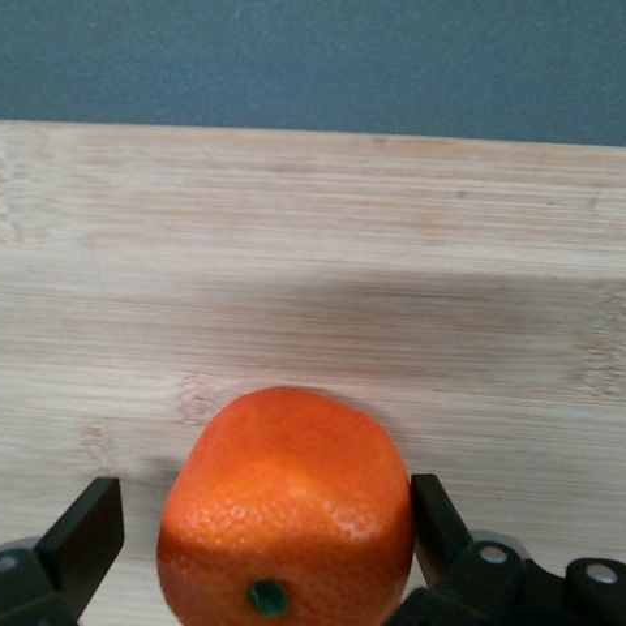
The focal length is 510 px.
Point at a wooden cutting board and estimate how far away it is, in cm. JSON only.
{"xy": [91, 283], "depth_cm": 15.4}
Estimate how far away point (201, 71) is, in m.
0.147
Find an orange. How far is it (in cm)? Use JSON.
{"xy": [286, 527], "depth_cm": 11.6}
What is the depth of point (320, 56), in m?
0.144
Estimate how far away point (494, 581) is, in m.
0.097
